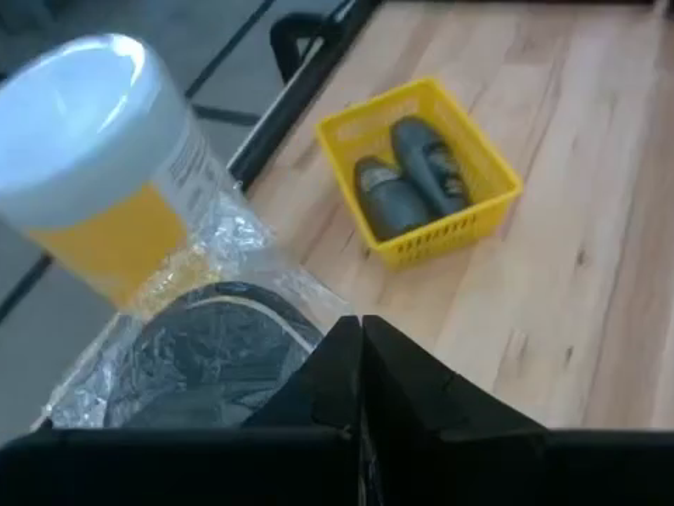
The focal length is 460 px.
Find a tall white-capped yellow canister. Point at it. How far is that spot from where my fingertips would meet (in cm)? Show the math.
Where the fingertips would meet: pixel (366, 337), depth ≈ 11.0 cm
Tall white-capped yellow canister: pixel (83, 156), depth ≈ 18.2 cm
Forward = object depth - fingertip depth = 18.2 - 11.0 = 7.2 cm
Right of the fingertips ≈ -10.7 cm
Down from the fingertips ≈ -6.0 cm
Total distance = sqrt(forward^2 + right^2 + down^2) = sqrt(7.2^2 + (-10.7)^2 + (-6.0)^2) = 14.2 cm
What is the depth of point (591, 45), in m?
0.43
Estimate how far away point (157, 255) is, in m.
0.24
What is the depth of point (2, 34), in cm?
293.4
